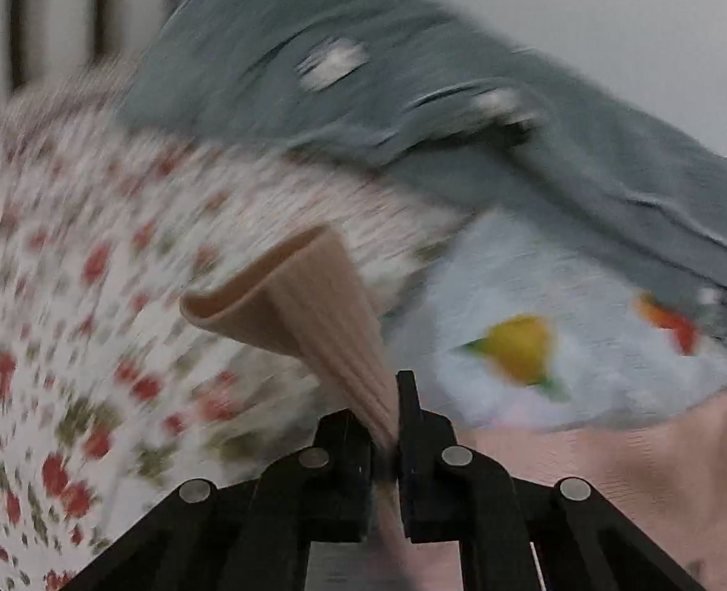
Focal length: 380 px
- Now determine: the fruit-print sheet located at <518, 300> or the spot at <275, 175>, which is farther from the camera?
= spot at <275, 175>
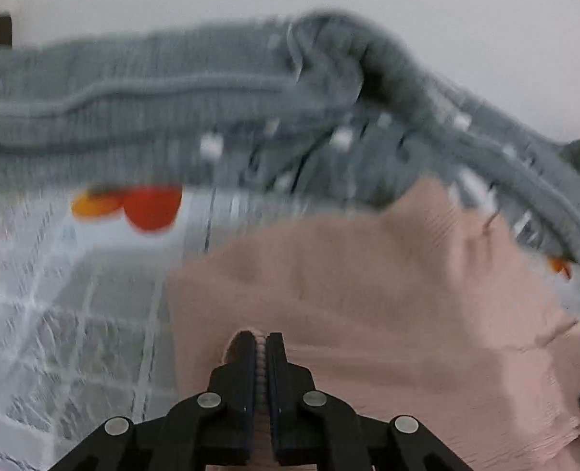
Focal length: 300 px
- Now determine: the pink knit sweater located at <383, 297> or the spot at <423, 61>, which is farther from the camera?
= spot at <423, 61>
